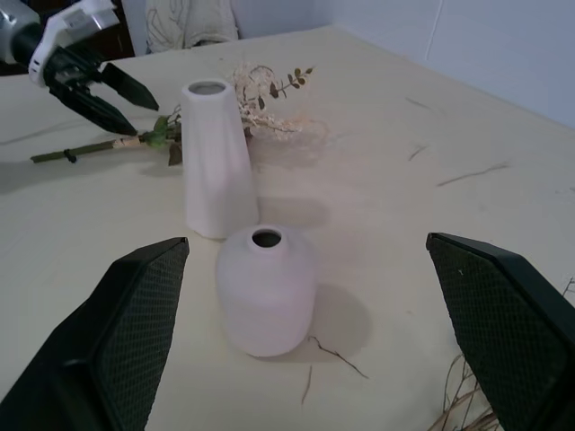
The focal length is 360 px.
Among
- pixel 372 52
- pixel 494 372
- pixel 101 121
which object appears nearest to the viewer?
pixel 494 372

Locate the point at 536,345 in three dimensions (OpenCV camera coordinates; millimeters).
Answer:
(45, 23, 61)

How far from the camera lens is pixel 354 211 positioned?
0.401 metres

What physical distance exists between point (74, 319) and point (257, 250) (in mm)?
169

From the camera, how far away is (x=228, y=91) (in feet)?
0.955

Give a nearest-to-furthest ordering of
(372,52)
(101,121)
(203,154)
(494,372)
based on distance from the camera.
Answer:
(494,372) → (203,154) → (101,121) → (372,52)

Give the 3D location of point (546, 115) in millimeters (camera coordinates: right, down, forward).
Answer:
(459, -170, 602)

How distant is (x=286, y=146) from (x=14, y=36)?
32.2 cm

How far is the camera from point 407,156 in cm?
48.8

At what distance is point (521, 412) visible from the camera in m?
0.065

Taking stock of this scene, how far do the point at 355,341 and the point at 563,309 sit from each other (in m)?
0.238

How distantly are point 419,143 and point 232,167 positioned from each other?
0.322 meters

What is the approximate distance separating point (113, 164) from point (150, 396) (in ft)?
1.411

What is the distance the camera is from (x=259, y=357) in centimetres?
27.1

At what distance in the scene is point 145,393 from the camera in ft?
0.234

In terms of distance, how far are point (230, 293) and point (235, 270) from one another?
0.017 metres

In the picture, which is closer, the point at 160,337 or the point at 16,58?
the point at 160,337

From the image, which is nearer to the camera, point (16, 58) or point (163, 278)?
point (163, 278)

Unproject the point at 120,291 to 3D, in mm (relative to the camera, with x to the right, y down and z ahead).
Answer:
(-30, 15, 66)

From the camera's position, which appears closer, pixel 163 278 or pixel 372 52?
pixel 163 278

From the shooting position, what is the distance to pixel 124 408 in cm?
6.2

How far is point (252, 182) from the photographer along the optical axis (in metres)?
0.346

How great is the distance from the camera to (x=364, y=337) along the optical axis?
0.287 metres
